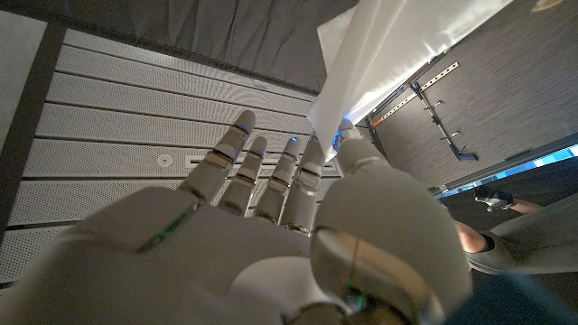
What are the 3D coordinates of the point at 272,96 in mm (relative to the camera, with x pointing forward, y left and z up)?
(1806, 179, 608)

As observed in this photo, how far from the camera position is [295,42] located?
67.4 cm

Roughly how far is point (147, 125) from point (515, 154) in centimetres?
243.7

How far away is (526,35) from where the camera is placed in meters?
1.345

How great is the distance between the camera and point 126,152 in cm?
106.9

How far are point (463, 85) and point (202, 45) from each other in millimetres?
2009

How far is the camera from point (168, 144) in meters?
1.188

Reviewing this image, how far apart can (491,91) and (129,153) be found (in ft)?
8.024

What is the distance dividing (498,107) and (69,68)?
2774mm

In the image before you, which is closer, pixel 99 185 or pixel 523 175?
pixel 99 185

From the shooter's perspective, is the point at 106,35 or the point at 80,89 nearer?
the point at 106,35

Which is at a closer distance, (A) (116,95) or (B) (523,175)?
(A) (116,95)

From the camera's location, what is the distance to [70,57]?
114.4 centimetres

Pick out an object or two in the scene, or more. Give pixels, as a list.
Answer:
- tissue (388, 54)

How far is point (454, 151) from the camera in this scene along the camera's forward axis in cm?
173.9

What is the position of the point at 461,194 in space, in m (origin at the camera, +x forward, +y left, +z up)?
(1.749, -1.467, -0.198)

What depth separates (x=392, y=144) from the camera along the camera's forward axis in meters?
2.286

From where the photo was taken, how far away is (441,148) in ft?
6.055
